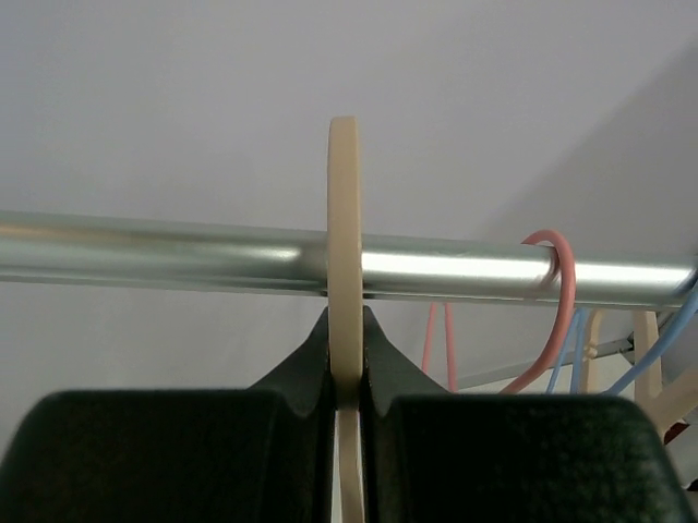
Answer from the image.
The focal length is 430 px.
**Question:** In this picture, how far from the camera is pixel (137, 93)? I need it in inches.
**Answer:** Somewhere near 12.3 in.

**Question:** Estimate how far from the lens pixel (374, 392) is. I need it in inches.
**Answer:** Roughly 3.0 in.

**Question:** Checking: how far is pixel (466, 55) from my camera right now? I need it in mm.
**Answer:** Roughly 375 mm from the viewpoint.

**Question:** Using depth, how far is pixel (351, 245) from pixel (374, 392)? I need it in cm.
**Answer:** Just about 3.0 cm.

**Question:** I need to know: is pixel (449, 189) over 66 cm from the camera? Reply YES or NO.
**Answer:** NO.

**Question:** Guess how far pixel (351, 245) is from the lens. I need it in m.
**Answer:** It's roughly 0.088 m from the lens.

